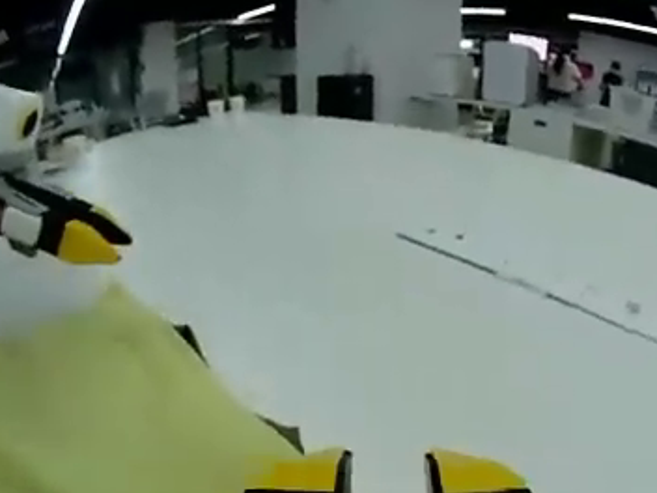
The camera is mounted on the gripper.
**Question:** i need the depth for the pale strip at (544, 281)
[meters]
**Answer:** 0.326

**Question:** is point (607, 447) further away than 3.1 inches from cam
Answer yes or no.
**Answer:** yes

